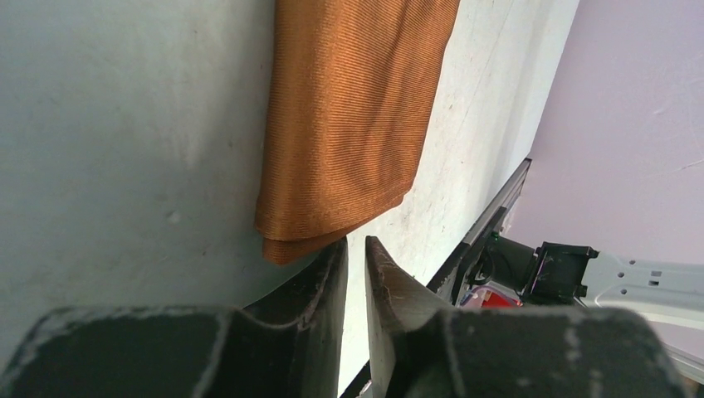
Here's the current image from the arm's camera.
(1) Relative to the camera, is pixel 506,191 nearer than the cloth located at 348,123?
(A) No
(B) Yes
Solution: (A)
(2) Relative to the camera, is pixel 504,73 nearer than pixel 287,57?
(A) Yes
(B) No
Solution: (B)
(3) Relative to the camera, is pixel 251,287 nearer than pixel 205,91?
(A) Yes
(B) No
Solution: (B)
(4) I need to know if pixel 614,127 is closer than 0.3 m to the camera.
(A) Yes
(B) No
Solution: (B)
(5) how far pixel 535,142 from the cloth located at 348,123
(A) 0.190 m
(B) 0.458 m
(C) 0.295 m
(D) 0.710 m
Solution: (D)
(6) what is distance between pixel 614,127 and pixel 205,91
(A) 0.740 m
(B) 2.152 m
(C) 0.434 m
(D) 1.262 m
Solution: (A)
